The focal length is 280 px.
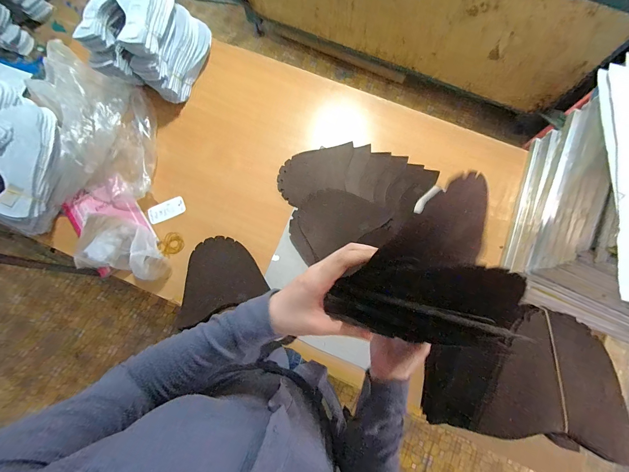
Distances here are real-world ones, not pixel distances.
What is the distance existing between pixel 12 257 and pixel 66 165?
0.789 m

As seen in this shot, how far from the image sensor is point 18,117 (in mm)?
711

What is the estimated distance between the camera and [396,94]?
169.2 centimetres

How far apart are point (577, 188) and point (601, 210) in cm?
11.8

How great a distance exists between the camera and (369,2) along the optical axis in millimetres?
1353

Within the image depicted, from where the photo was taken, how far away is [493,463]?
1273 millimetres

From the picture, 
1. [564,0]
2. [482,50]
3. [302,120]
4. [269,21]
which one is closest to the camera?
[302,120]

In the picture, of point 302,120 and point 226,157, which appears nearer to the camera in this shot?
point 226,157

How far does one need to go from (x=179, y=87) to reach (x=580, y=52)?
59.97 inches

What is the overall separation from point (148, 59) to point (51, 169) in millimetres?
360

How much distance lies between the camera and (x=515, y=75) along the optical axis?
4.369 ft

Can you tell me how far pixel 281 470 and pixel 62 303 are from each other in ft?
5.308

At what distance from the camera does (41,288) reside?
4.328ft

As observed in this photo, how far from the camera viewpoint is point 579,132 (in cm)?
65.1

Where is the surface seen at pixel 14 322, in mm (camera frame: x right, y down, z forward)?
(-1380, 396, 1304)

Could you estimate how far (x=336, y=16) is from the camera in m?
1.451

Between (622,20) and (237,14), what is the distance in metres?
1.741

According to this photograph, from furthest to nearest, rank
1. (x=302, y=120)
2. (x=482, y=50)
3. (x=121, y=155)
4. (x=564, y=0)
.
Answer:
(x=482, y=50)
(x=564, y=0)
(x=302, y=120)
(x=121, y=155)

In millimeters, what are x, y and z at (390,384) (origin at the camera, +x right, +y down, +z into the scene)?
(108, 211, 401)

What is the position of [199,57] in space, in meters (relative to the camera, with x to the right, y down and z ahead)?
(-0.345, -0.539, 0.854)

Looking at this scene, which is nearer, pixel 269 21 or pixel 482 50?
pixel 482 50

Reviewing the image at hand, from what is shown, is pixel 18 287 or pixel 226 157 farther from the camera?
pixel 18 287

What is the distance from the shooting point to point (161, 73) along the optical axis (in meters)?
0.747
